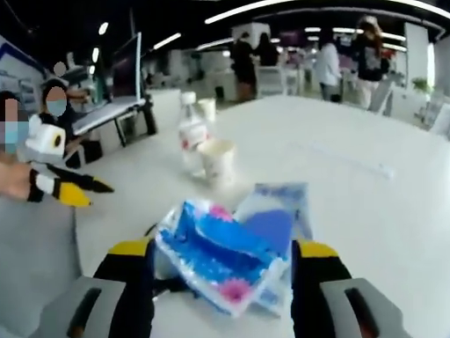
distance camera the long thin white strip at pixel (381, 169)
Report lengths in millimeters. Roughly 328 mm from the viewpoint.
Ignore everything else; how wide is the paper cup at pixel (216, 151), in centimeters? I'd put it at 5.6 cm.
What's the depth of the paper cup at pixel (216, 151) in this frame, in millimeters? Looks like 348 mm.
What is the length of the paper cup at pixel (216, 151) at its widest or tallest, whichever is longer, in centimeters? Maybe 9.8 cm.
